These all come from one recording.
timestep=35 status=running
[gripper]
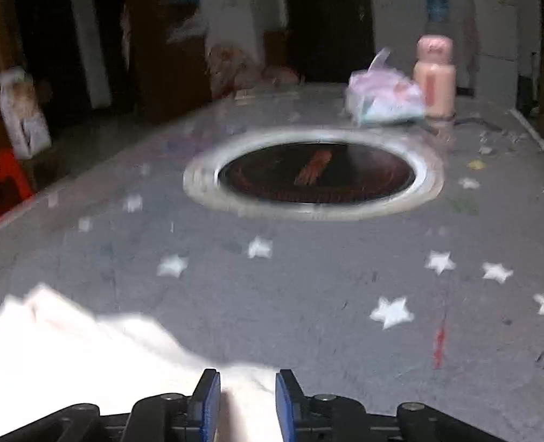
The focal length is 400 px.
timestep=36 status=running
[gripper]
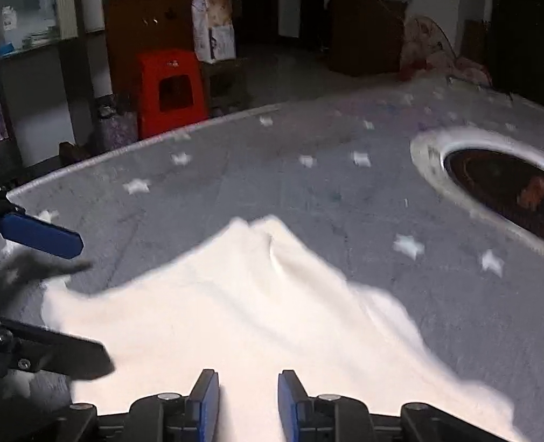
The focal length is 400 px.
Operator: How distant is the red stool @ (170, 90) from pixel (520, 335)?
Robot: The segment joining pixel (520, 335) and the red stool @ (170, 90) has a length of 1970 millimetres.
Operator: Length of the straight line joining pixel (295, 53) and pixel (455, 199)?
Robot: The Euclidean distance from pixel (295, 53) to pixel (455, 199) measures 4536 millimetres.
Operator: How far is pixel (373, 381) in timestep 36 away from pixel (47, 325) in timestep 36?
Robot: The actual distance between pixel (373, 381) in timestep 36 and pixel (47, 325) in timestep 36 is close to 182 millimetres.
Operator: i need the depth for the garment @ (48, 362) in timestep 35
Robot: Looking through the camera, the garment @ (48, 362) in timestep 35 is about 190 millimetres away.
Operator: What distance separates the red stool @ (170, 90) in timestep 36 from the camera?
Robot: The depth of the red stool @ (170, 90) in timestep 36 is 1917 millimetres.
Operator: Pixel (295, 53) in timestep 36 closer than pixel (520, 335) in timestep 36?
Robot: No.
